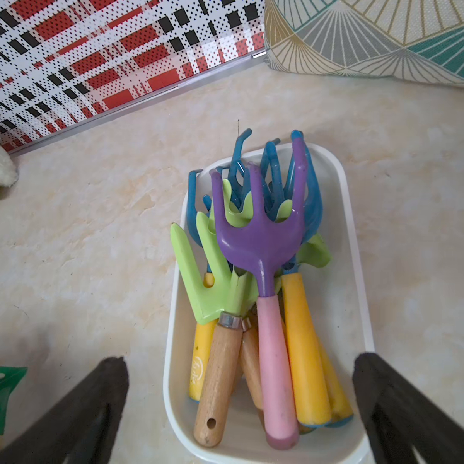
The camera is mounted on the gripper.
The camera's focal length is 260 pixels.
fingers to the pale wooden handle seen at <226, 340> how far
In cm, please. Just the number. 11.3
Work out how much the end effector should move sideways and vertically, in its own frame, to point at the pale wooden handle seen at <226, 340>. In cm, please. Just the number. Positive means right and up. [-0.9, -7.6]
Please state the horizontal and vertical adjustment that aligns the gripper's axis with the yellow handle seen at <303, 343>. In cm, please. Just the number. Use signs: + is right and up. [5.0, -7.4]
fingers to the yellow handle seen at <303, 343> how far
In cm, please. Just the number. 11.9
